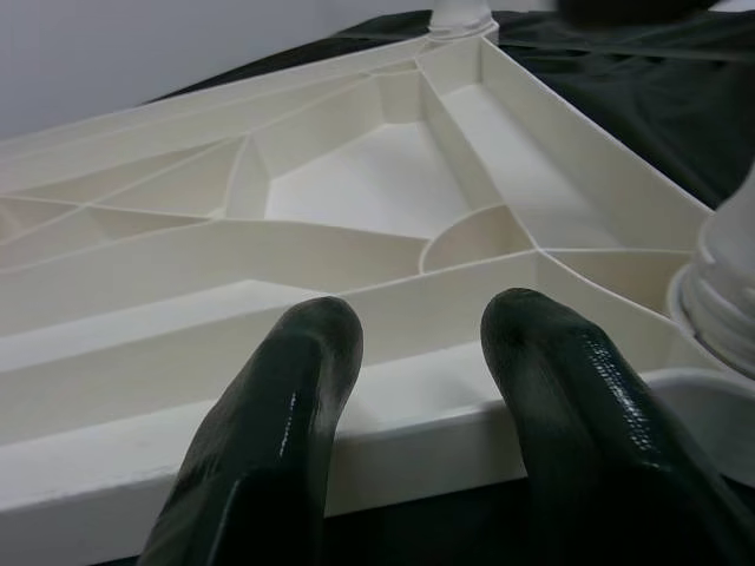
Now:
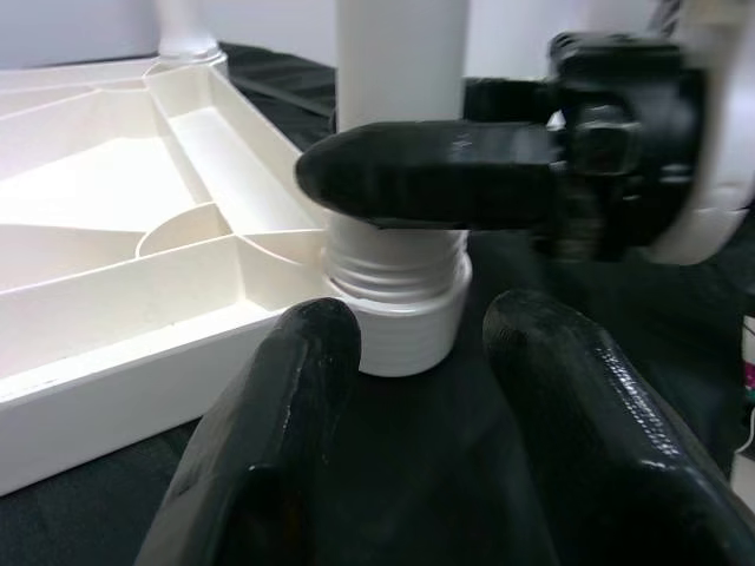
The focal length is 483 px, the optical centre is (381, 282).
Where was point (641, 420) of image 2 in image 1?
on the gripper
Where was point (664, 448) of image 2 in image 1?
on the gripper
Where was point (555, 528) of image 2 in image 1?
on the gripper
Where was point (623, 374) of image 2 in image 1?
on the gripper
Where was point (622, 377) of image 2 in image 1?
on the gripper
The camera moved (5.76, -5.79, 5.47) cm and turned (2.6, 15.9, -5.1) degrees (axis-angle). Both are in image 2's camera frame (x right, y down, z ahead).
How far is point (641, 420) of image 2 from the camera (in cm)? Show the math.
In image 1: it moves with the camera, so can't triangulate
Estimated depth ≈ 5.8 cm
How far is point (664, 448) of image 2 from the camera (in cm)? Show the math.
In image 1: it moves with the camera, so can't triangulate
Estimated depth ≈ 5.6 cm
